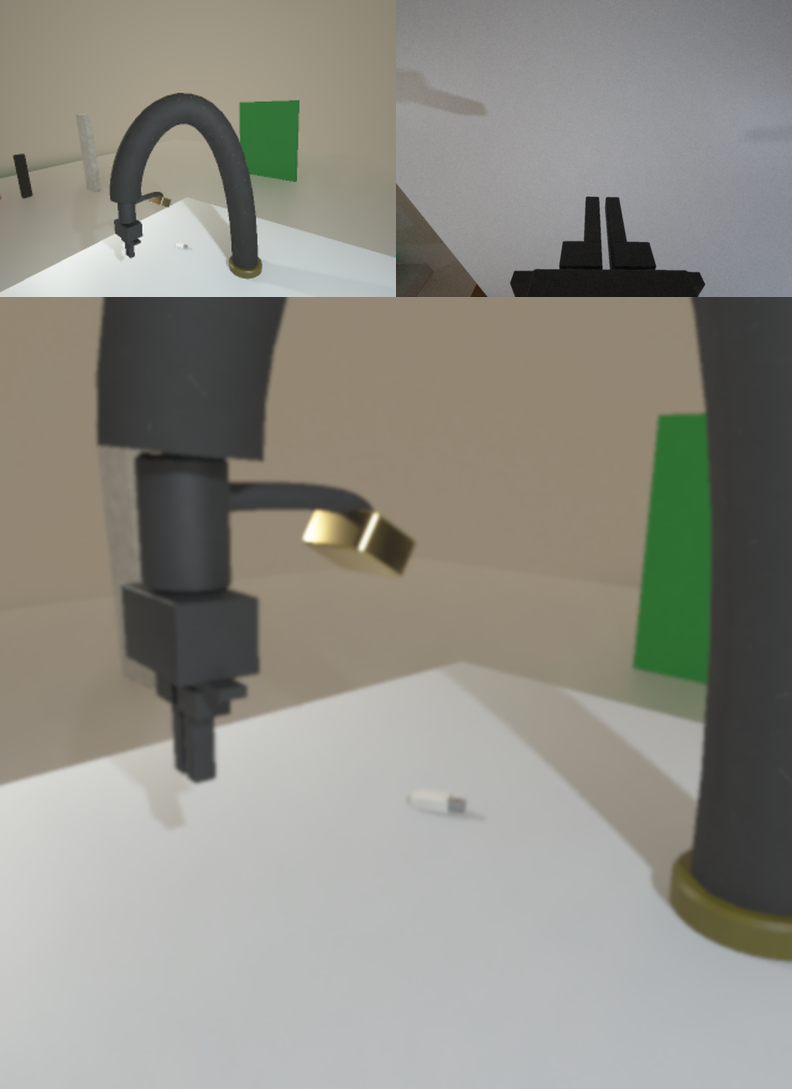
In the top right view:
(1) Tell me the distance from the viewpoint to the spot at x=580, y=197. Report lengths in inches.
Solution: 10.1 inches.
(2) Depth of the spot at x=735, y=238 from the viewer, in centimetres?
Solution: 30.8 centimetres.
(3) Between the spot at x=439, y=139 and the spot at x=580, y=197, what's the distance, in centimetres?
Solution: 18.4 centimetres.
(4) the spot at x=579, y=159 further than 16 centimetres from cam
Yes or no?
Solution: Yes.
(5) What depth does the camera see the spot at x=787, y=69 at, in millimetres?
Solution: 171 millimetres.
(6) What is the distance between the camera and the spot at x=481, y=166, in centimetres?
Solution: 22.9 centimetres.
